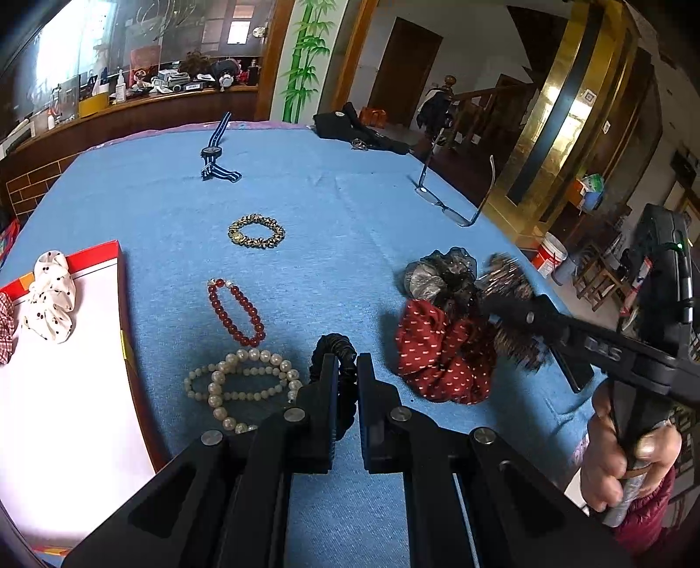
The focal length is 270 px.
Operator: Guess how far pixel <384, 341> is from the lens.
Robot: About 0.240 m.
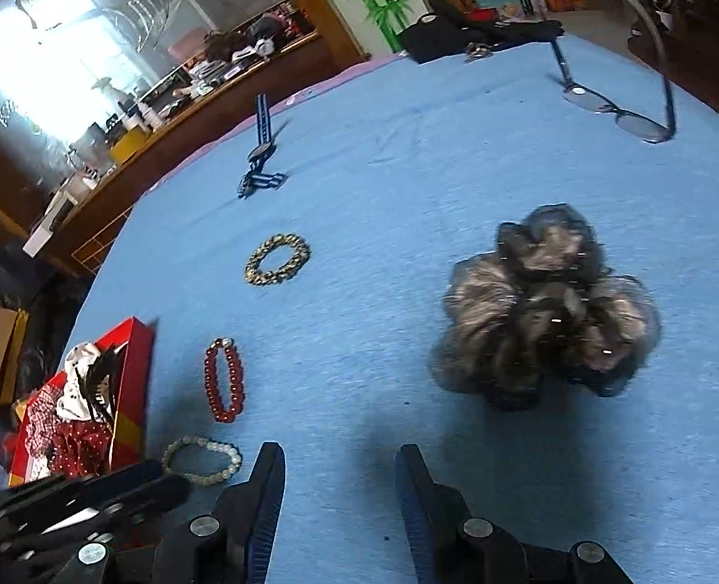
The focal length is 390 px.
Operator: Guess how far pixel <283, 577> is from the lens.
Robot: About 0.153 m.
